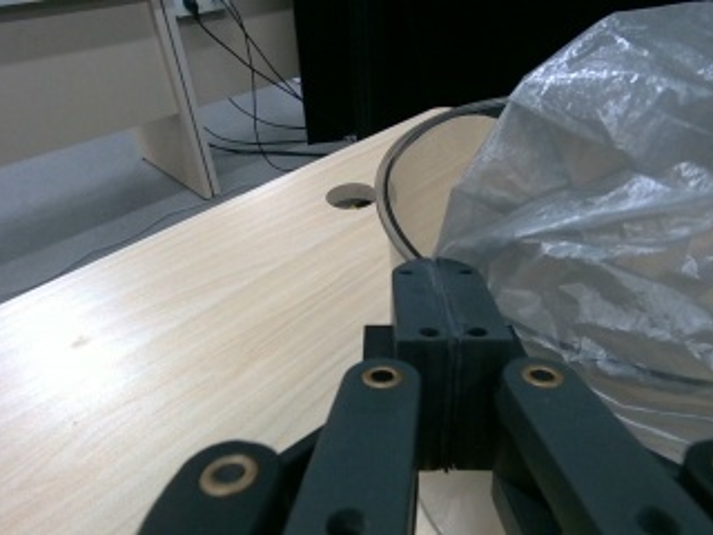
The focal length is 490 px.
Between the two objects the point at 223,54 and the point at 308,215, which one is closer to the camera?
the point at 308,215

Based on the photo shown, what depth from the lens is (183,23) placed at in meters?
1.456

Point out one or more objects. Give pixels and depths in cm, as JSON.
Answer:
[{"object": "bag", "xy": [682, 201], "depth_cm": 12.8}]

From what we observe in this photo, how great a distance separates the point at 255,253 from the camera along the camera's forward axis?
1.324ft

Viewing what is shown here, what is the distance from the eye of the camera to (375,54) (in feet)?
4.746

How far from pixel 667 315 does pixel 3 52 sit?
1565mm

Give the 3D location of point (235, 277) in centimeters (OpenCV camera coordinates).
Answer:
(-9.3, 0.8, 38.0)

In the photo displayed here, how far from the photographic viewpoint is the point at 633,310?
0.366ft

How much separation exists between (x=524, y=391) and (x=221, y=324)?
0.295m

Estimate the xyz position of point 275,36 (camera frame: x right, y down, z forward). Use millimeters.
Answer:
(-266, -762, 1617)

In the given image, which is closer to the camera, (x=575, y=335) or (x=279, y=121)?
(x=575, y=335)

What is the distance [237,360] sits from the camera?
0.313 metres

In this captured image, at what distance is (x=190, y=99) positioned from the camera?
5.135 ft

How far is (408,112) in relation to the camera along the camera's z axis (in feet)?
5.077

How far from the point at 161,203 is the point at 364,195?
1492 mm

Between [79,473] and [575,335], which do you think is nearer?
[575,335]

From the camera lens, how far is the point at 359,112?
1.594 metres

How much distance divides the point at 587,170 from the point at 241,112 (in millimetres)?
2265
